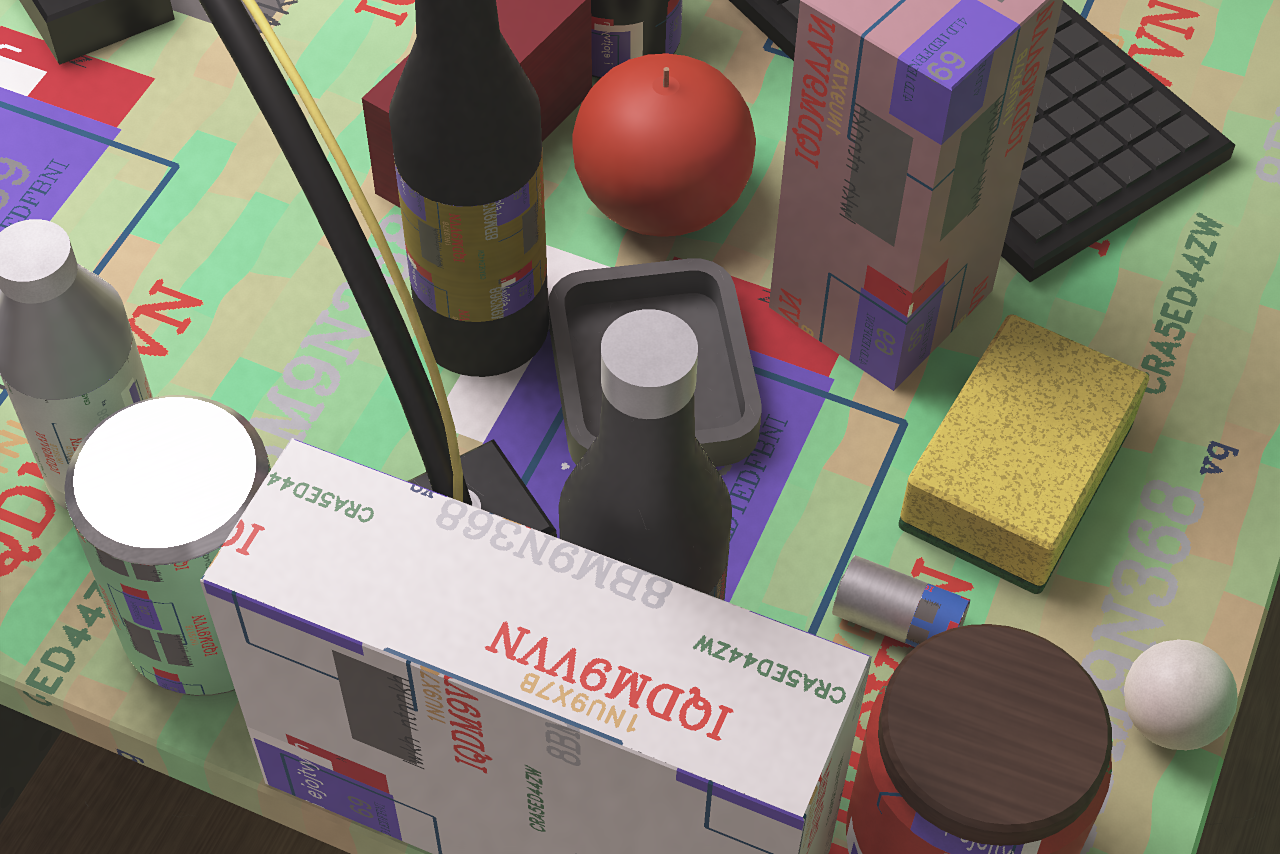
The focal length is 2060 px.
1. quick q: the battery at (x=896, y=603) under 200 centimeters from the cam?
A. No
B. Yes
B.
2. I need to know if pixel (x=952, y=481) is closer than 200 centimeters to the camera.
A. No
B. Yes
B.
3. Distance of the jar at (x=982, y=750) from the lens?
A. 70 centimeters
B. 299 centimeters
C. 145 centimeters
A.
